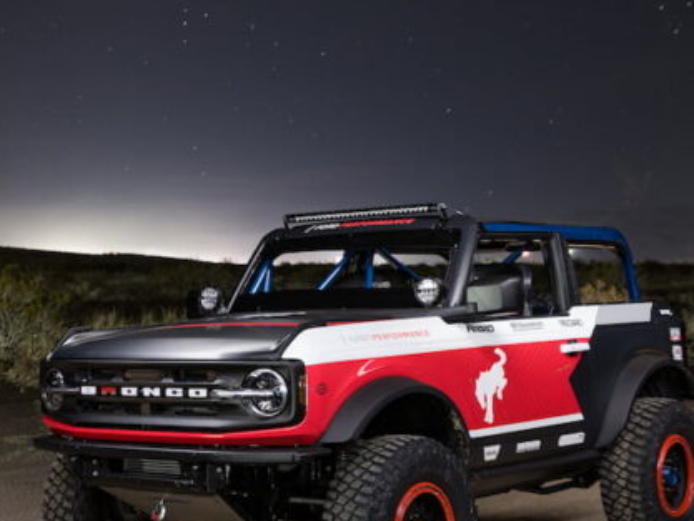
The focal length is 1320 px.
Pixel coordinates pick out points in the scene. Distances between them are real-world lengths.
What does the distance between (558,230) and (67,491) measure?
357 centimetres

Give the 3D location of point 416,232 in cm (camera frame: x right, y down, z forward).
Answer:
(42, -17, 807)

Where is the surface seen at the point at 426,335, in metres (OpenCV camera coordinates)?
(0.42, 0.39, 7.00)

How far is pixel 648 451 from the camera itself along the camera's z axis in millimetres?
8483

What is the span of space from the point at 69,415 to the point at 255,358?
1.35 m

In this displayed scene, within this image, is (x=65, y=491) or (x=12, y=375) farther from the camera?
(x=12, y=375)

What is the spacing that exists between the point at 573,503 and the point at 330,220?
348 centimetres

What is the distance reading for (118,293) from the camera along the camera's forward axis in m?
52.1

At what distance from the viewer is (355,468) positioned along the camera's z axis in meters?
6.40

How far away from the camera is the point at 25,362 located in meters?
20.1

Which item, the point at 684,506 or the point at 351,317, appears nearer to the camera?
the point at 351,317

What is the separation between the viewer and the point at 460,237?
7.86 metres

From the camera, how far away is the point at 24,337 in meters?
22.8

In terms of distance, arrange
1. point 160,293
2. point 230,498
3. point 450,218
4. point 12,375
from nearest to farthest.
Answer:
1. point 230,498
2. point 450,218
3. point 12,375
4. point 160,293

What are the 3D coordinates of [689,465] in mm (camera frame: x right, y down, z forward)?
(2273, 1364, 8991)

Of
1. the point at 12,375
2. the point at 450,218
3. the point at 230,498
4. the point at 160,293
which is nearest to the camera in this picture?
the point at 230,498

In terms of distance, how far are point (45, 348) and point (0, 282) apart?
2397mm

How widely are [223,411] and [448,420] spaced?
140cm

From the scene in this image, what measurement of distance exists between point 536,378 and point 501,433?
513 millimetres

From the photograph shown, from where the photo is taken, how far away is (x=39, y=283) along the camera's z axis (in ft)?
82.8

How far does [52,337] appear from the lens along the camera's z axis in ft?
76.3

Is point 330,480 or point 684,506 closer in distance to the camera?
point 330,480

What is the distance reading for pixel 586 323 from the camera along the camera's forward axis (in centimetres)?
843
